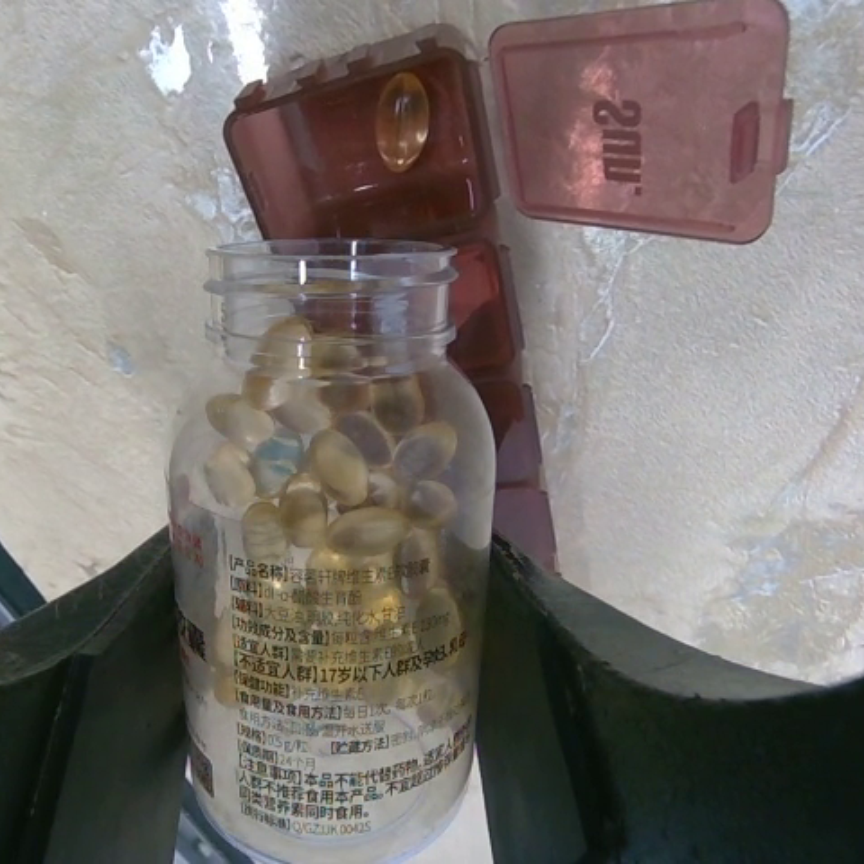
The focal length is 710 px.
The distance between the lens and the dark red pill organizer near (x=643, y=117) is 8.5 cm.
Laterally, the dark red pill organizer lies away from the gripper tips by 3.8 cm right.
